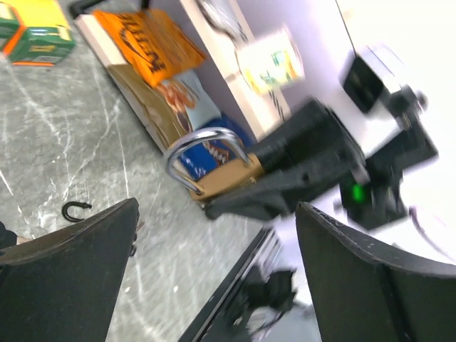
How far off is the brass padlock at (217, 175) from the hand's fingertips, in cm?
6.1

